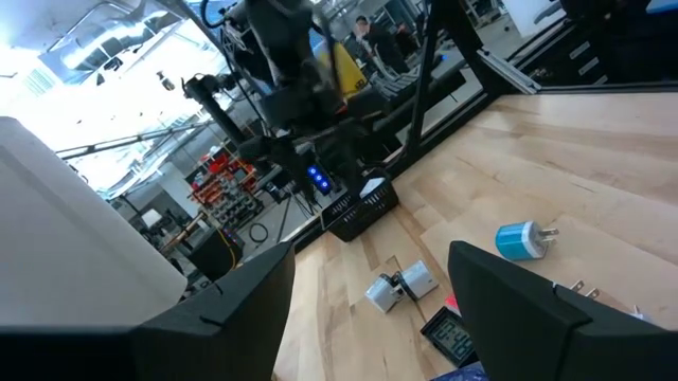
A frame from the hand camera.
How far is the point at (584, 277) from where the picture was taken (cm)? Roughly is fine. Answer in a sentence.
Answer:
The point at (584, 277) lies at roughly 27 cm from the camera.
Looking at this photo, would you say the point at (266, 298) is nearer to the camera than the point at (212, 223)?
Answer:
Yes.
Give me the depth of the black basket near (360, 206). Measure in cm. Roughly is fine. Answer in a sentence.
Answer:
Relative to the camera, the black basket near (360, 206) sits at a depth of 61 cm.
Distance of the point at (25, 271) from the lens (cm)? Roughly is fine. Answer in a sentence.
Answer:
Seen from the camera, the point at (25, 271) lies at a depth of 27 cm.
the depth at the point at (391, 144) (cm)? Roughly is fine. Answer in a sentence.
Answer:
From the lens, the point at (391, 144) is about 106 cm away.
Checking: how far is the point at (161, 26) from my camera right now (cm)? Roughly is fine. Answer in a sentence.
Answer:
The photo places the point at (161, 26) at a depth of 351 cm.
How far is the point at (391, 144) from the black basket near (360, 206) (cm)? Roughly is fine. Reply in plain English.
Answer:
Straight-line distance, the point at (391, 144) to the black basket near (360, 206): 49 cm.
